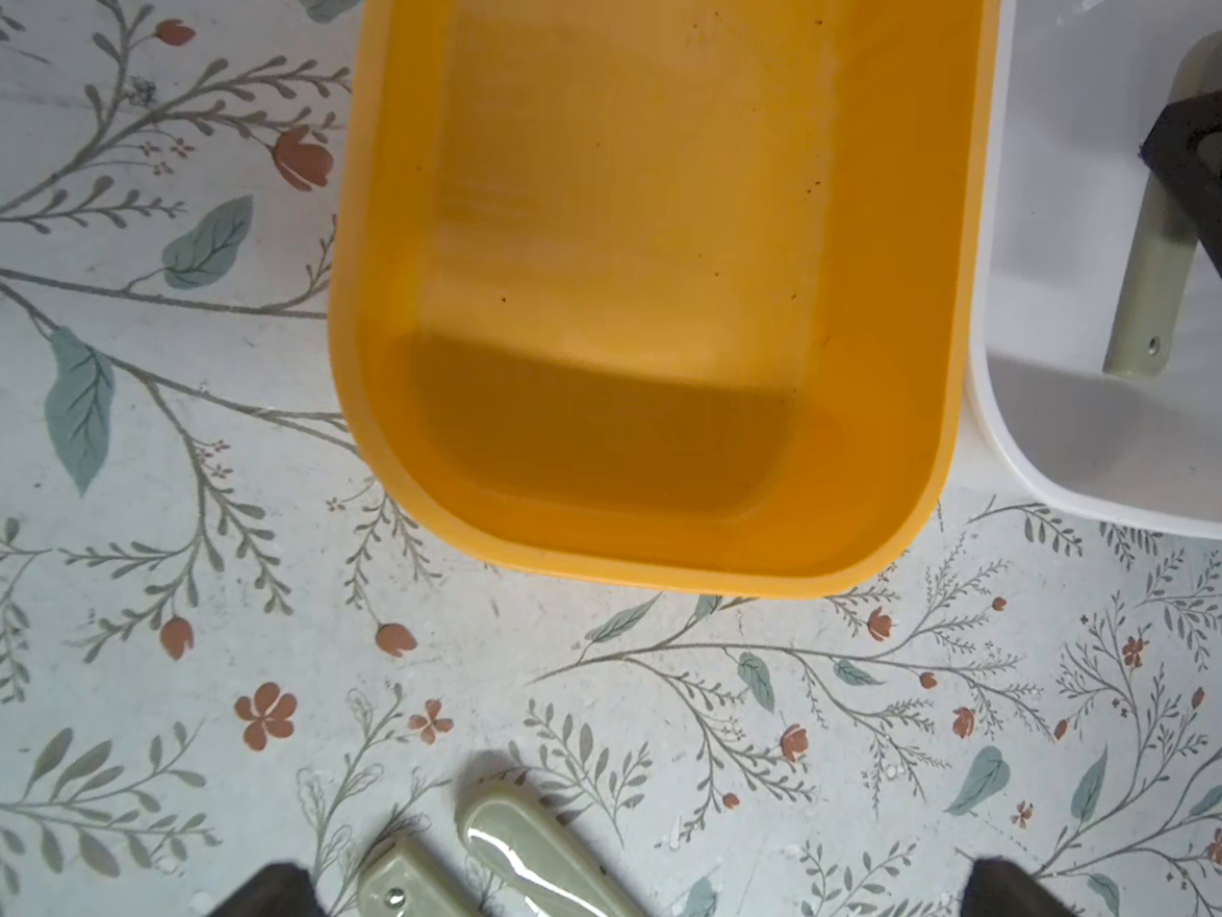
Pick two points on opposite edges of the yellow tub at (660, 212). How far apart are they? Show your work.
Actual span ≈ 16.4 cm
Opposite edges: (342, 192), (975, 249)
Apparent span = sqrt((975 - 342)^2 + (249 - 192)^2) = 636 px
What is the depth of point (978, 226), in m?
0.199
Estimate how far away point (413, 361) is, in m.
0.207
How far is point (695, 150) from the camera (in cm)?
23.0
